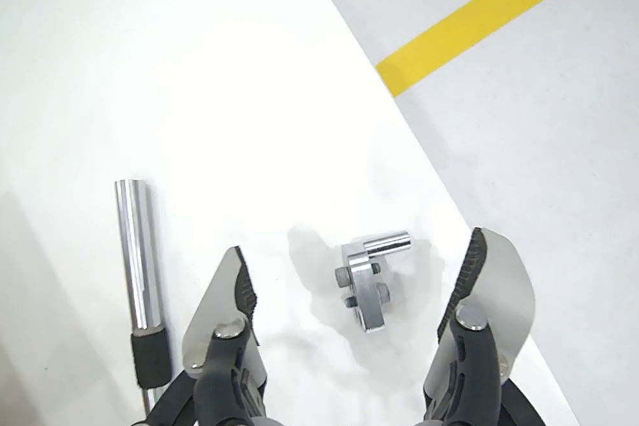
<question>After swapping the rod at (134, 258) with the small silver bracket at (365, 285), is the rod at (134, 258) on the left or right side of the small silver bracket at (365, 285), as seen by the camera?</question>
<answer>Right</answer>
<question>If a text caption were centered exactly between the small silver bracket at (365, 285) and the rod at (134, 258), on which side of the caption would the rod at (134, 258) be: right or left?</question>
<answer>Left</answer>
